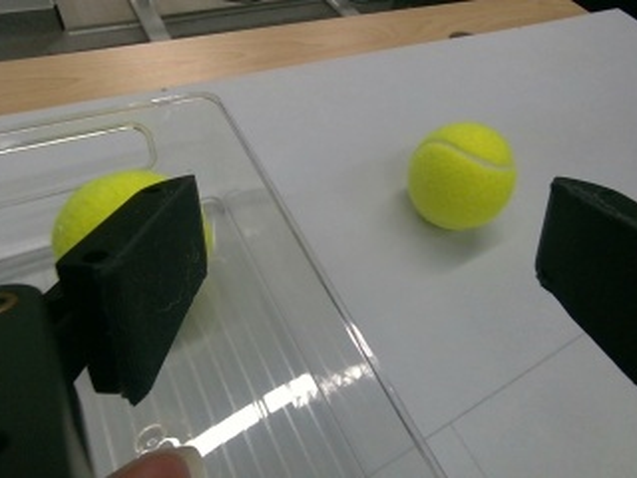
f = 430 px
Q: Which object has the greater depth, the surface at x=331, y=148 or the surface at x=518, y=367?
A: The surface at x=331, y=148
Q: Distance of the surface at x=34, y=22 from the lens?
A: 1495 millimetres
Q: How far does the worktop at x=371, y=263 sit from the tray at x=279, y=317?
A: 65 millimetres
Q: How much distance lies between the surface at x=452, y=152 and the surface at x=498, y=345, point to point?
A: 112 millimetres
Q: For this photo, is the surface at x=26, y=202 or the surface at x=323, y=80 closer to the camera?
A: The surface at x=26, y=202
